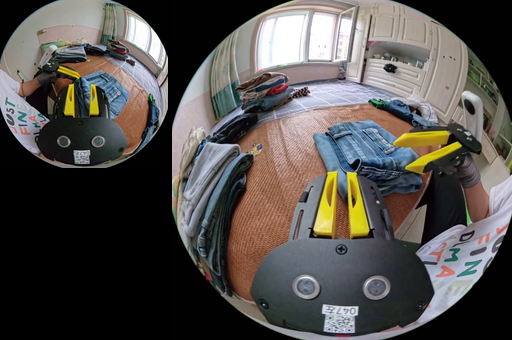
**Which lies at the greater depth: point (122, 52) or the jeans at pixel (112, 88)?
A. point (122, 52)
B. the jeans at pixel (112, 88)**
A. point (122, 52)

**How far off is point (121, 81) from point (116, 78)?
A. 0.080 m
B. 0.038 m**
A. 0.080 m

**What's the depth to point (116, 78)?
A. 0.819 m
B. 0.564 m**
B. 0.564 m

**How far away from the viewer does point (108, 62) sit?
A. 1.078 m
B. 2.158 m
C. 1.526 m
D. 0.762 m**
D. 0.762 m

